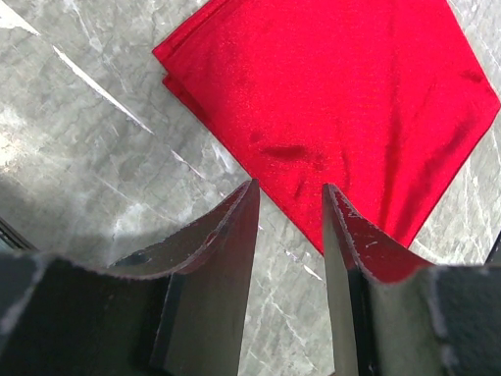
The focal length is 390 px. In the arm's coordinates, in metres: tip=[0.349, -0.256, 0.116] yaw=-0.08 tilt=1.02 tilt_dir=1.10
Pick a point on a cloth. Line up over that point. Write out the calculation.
Cloth: pixel (330, 69)
Where the gripper would land: (207, 177)
Gap right in the picture ≈ 0.088 m
Gap up in the picture ≈ 0.077 m
Picture right, in the arm's axes = (cos(yaw), sin(yaw)) = (cos(-0.08), sin(-0.08)) = (0.997, -0.080)
Picture up, in the arm's axes = (-sin(yaw), cos(yaw)) = (0.080, 0.997)
Move = gap right × picture right + gap up × picture up = 0.088 × (0.997, -0.080) + 0.077 × (0.080, 0.997) = (0.094, 0.070) m
Goal = tip + move = (0.349, -0.256) + (0.094, 0.070) = (0.443, -0.186) m
Distance to move = √(0.094² + 0.070²) = 0.117 m
Lined up already (within 0.02 m)? 0.117 ≥ 0.02, so no
